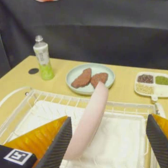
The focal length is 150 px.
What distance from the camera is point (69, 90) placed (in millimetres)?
609

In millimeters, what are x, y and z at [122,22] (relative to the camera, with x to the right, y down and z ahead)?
(190, -352, 690)

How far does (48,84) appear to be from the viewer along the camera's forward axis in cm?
65.0

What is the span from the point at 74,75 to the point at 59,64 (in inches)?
6.41

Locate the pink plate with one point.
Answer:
(88,120)

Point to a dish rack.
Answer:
(134,107)

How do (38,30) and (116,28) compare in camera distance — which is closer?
(116,28)

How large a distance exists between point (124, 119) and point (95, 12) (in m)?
0.600

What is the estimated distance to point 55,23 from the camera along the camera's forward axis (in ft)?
2.626

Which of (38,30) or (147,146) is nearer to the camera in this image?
(147,146)

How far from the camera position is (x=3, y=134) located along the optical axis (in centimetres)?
41.6

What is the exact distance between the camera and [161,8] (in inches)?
22.78

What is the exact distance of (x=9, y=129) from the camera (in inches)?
17.09

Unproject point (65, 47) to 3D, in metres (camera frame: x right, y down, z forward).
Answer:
(-0.111, -0.246, 0.877)

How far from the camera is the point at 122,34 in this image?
731 mm

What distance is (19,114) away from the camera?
0.495m

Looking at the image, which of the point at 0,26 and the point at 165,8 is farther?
the point at 0,26

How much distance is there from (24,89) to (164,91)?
56.8 centimetres

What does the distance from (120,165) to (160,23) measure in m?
0.716
